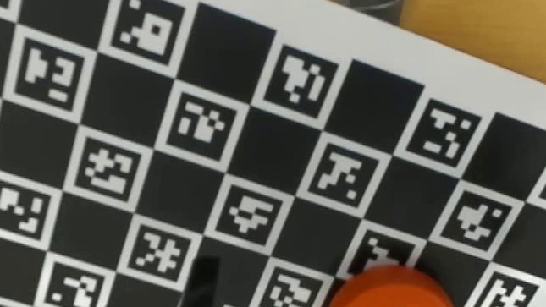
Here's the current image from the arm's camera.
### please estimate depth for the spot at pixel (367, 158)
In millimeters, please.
Approximately 165mm.

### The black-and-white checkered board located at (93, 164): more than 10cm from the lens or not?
Yes

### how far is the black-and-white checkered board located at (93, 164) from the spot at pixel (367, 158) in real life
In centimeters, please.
Somewhere around 7.3cm.

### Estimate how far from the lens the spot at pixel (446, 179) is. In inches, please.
That's 6.6in.

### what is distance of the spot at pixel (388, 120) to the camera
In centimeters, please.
Around 16.2cm.

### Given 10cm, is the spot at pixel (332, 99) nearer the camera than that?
No

